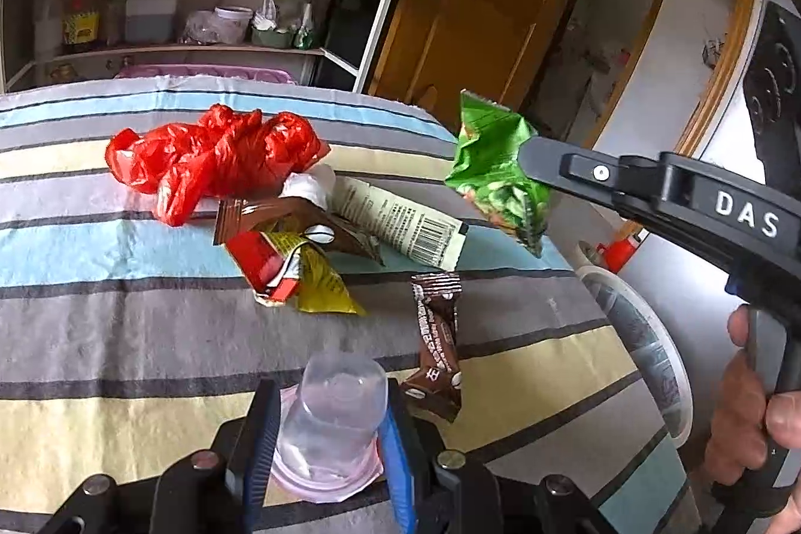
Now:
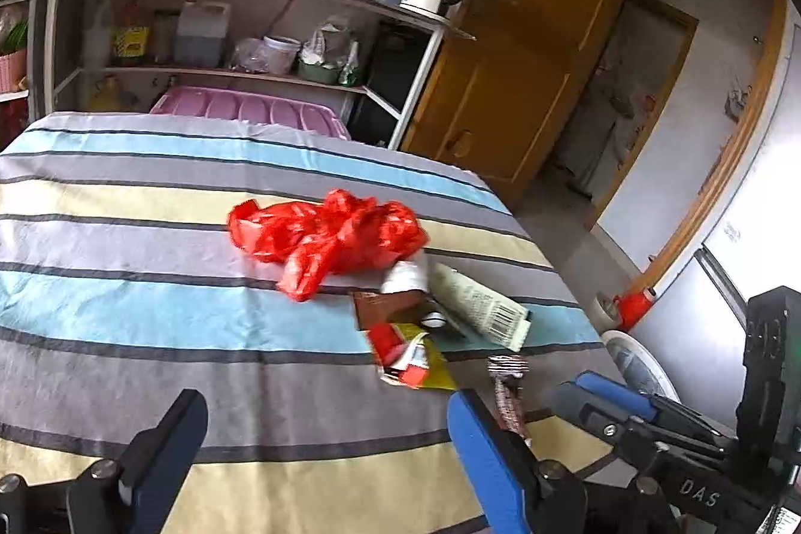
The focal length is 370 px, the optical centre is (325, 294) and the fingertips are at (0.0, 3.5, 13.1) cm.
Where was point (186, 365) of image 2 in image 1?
[49, 300]
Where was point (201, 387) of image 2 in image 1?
[58, 320]
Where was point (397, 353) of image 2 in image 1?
[271, 268]
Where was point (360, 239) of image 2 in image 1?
[240, 153]
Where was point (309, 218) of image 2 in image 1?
[182, 137]
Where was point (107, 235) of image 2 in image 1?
[8, 192]
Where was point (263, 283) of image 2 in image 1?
[143, 214]
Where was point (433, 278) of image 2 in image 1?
[341, 194]
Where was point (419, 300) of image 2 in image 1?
[302, 209]
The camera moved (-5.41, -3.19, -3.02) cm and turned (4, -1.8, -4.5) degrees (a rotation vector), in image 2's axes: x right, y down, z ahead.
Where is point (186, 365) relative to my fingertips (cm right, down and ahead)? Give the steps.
Same point in image 1: (49, 300)
Lens distortion: too large to triangulate
Depth by eye ≈ 16.6 cm
Right of the camera ≈ -6.7 cm
Down from the camera ≈ 3.4 cm
Offset = (right, down, depth) - fingertips = (-6.7, 3.4, 16.6) - (0.0, 3.5, 13.1) = (-6.7, -0.1, 3.5) cm
Would the fingertips close on that exact spot? no
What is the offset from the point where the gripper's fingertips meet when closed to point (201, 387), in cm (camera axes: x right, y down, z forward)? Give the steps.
Same point in image 1: (58, 320)
Lens distortion: too large to triangulate
Depth by eye ≈ 16.1 cm
Right of the camera ≈ -5.8 cm
Down from the camera ≈ 4.3 cm
Offset = (right, down, depth) - fingertips = (-5.8, 4.3, 16.1) - (0.0, 3.5, 13.1) = (-5.8, 0.8, 3.0) cm
Would the fingertips close on that exact spot? no
